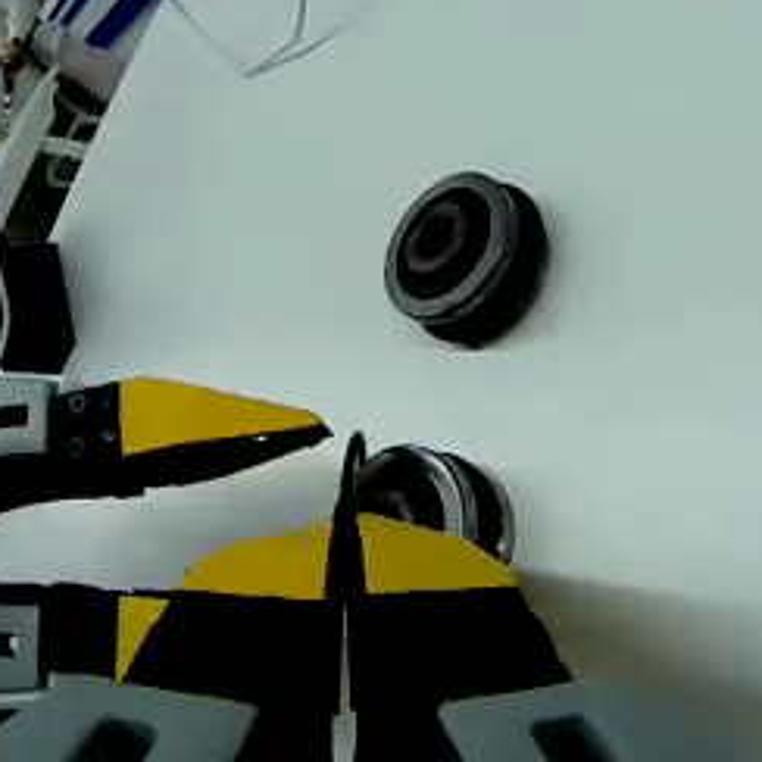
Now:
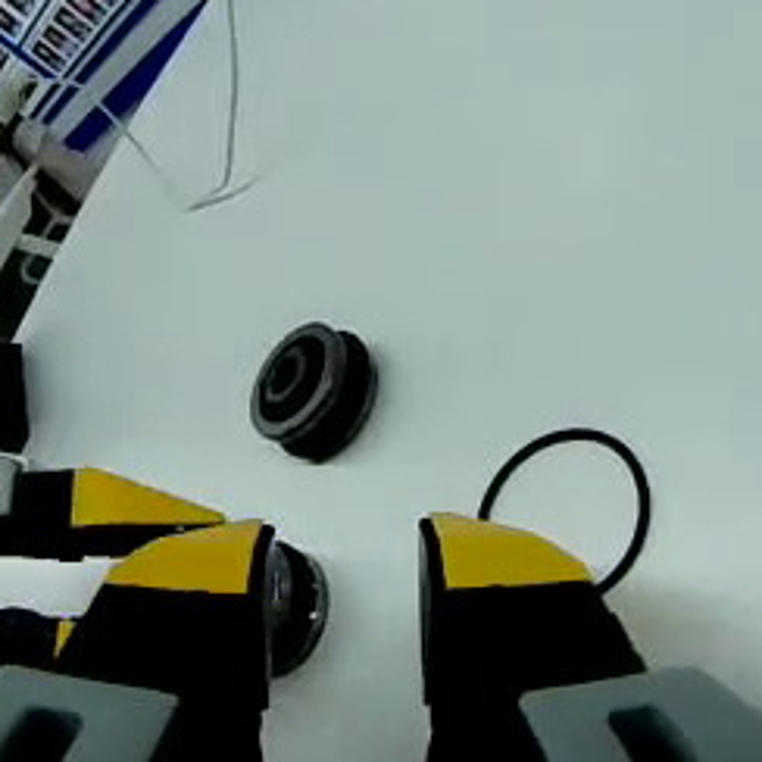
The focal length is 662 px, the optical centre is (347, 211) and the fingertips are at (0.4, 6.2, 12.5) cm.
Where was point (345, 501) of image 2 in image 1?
[519, 394]
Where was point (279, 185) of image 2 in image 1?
[360, 38]
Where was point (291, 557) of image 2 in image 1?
[466, 474]
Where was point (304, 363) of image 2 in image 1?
[462, 222]
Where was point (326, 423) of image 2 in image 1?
[496, 296]
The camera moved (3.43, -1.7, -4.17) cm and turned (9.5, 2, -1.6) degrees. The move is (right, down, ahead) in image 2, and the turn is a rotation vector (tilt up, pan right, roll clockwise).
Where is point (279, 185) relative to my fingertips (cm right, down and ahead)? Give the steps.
In image 1: (360, 38)
Lens distortion: small
Corrected for the turn = (360, 38) rotated by (-9.5, -2, 1.6) degrees = (340, 152)
Shift in x = 340 - 279 = 61 px
Pixels from centre = 340 - 347 = -7 px
Depth = (focal length × move right - pixels from centre × move ahead) / shift = (662 × 3.43 - (-7) × (-4.17)) / 61 = (2270.66 - 29.19) / 61 = 2241.47 / 61 = 36.7 cm
Right of the camera = (x - centre x) × depth / focal length = (279 - 347) × 36.7 / 662 = -3.8 cm
Down from the camera = (y - centre y) × depth / focal length = (185 - 211) × 36.7 / 662 = -1.4 cm
From the fingertips = (right, down, depth) - fingertips = (-3.8, -1.4, 36.7) - (0.4, 6.2, 12.5) = (-4.2, -7.6, 24.2) cm
Between the fingers? no
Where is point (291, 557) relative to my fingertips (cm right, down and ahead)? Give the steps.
In image 1: (466, 474)
Lens distortion: too large to triangulate
Estimated depth ≈ 16.3 cm
Right of the camera ≈ -1.5 cm
Down from the camera ≈ 9.5 cm
From the fingertips = (right, down, depth) - fingertips = (-1.5, 9.5, 16.3) - (0.4, 6.2, 12.5) = (-1.9, 3.3, 3.8) cm
Between the fingers? no
